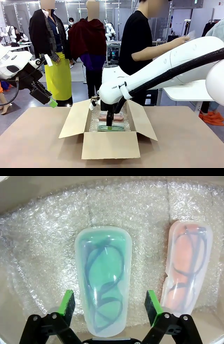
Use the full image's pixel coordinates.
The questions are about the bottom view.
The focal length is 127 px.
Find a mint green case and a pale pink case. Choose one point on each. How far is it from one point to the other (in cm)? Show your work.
Mint green case: at (103, 281), depth ≈ 15.2 cm
Pale pink case: at (187, 270), depth ≈ 15.0 cm
Difference in the image plane ≈ 11.2 cm
Depth difference = 15.2 − 15.0 = 0.2 cm
Distance = √(difference in the image plane² + depth difference²) = √(11.2² + 0.2²) = 11.2 cm
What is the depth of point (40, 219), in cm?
13.3
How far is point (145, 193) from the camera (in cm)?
12.8
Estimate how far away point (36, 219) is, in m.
0.132
